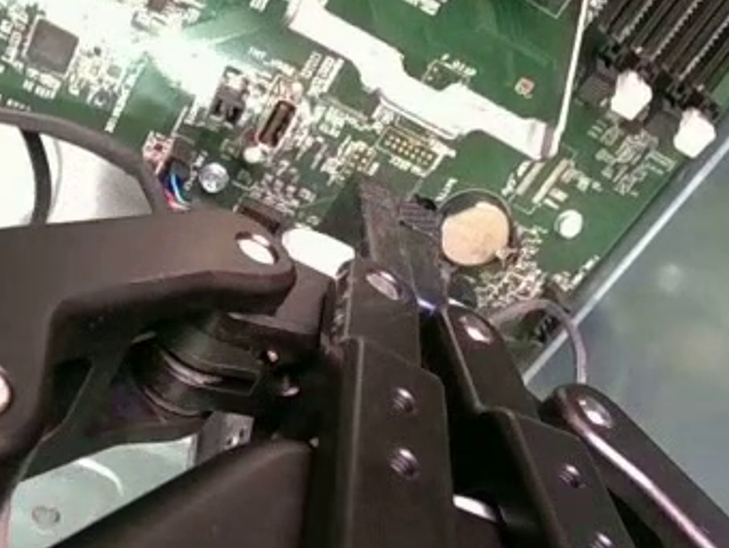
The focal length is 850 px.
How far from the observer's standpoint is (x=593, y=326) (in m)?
0.248

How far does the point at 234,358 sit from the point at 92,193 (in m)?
0.150

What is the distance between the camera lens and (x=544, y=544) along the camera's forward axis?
0.282ft

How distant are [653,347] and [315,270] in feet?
0.402

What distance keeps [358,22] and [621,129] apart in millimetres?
77

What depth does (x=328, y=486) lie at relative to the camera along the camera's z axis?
0.078 meters

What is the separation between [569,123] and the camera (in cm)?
23.1

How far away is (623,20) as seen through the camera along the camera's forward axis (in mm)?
211

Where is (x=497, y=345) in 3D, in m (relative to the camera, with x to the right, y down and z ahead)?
(0.020, 0.011, 0.132)

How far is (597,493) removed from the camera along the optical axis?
97 millimetres

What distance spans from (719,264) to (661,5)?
0.065 m

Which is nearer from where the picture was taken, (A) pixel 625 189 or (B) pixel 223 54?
(B) pixel 223 54

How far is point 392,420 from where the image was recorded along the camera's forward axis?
0.090 metres

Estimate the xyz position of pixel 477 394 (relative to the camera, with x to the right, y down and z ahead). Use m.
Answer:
(0.015, 0.016, 0.112)

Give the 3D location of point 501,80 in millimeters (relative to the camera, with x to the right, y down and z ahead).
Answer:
(35, -50, 222)

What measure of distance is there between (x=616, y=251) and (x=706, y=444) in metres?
0.073

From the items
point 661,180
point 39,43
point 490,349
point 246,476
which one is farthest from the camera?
point 661,180

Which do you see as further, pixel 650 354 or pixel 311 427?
pixel 650 354

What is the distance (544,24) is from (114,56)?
0.358 ft

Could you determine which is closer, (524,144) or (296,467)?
(296,467)

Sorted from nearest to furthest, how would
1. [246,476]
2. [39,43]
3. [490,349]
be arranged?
[246,476] → [490,349] → [39,43]

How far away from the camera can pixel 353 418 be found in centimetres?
8.7

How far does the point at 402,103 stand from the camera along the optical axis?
223 millimetres
